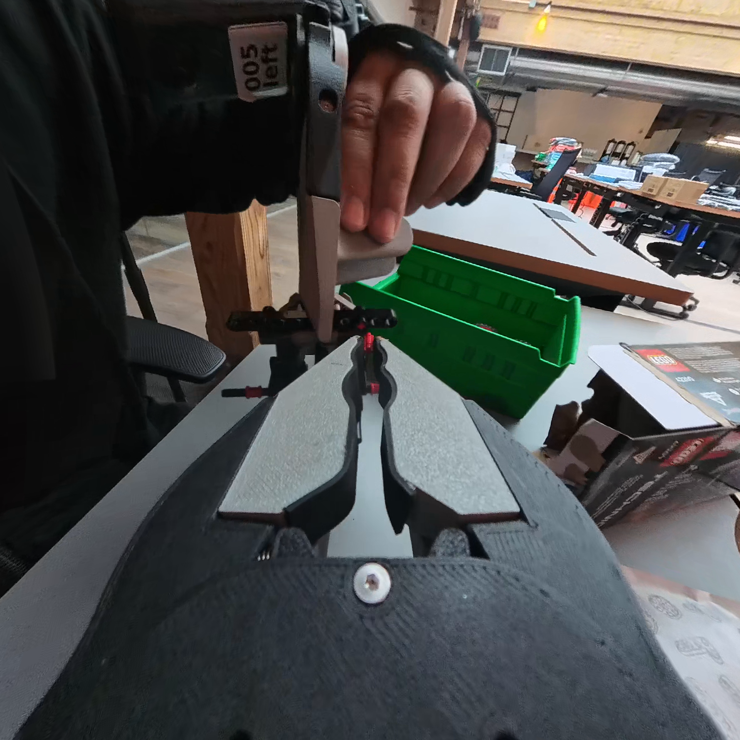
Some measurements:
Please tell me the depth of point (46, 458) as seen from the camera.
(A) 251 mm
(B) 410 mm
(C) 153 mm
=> A
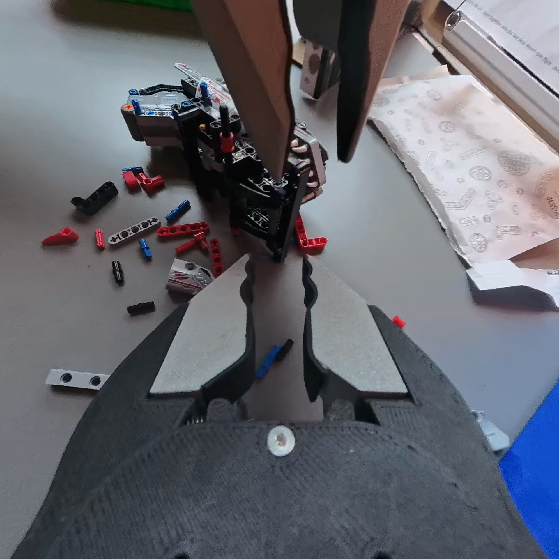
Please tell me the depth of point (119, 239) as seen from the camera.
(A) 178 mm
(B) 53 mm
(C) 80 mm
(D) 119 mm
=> A
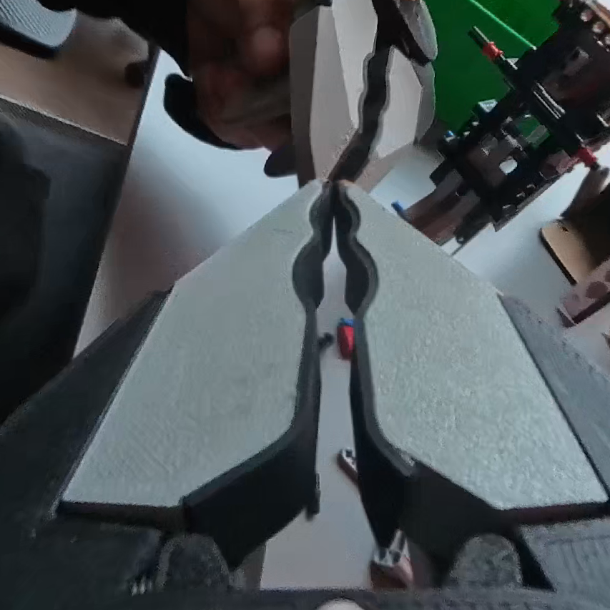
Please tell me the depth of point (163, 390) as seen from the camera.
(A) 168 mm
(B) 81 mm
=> B
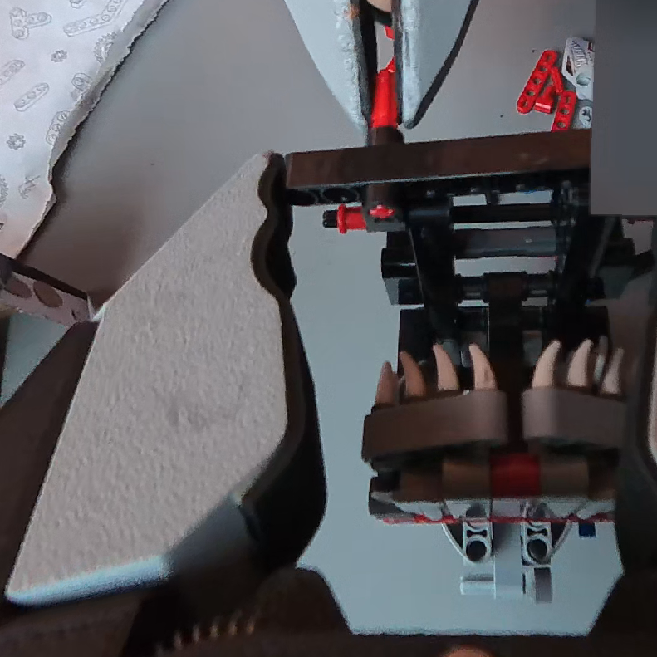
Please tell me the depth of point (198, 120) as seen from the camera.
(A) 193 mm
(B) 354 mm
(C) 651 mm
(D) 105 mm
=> B
